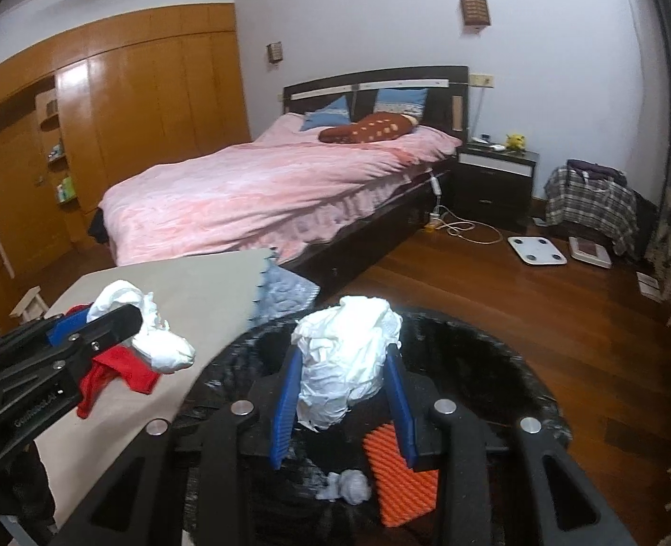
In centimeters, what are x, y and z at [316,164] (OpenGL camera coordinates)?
(-7.8, 43.6, -111.6)

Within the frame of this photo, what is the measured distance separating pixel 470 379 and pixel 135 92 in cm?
364.5

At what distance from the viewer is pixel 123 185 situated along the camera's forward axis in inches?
57.69

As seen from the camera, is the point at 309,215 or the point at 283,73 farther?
the point at 283,73

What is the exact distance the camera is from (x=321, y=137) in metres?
1.71

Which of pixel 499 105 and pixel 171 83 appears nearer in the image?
pixel 499 105

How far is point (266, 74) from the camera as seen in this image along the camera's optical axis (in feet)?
9.13

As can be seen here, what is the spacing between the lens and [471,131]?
5.735 feet

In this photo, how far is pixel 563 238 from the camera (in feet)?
4.62

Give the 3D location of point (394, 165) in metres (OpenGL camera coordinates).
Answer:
(0.270, 0.500, -1.276)

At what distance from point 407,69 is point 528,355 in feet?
6.81

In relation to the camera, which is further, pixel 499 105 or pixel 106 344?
pixel 499 105

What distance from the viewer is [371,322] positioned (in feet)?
0.36

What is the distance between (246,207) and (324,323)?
824 mm

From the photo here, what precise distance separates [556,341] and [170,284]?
1.19 meters

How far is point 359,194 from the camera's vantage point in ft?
3.92

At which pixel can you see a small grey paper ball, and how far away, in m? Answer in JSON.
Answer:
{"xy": [349, 485], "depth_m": 0.289}

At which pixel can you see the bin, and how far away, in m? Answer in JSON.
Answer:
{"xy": [508, 371], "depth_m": 0.249}

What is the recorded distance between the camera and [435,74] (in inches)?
65.51

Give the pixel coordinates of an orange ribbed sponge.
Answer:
(403, 476)
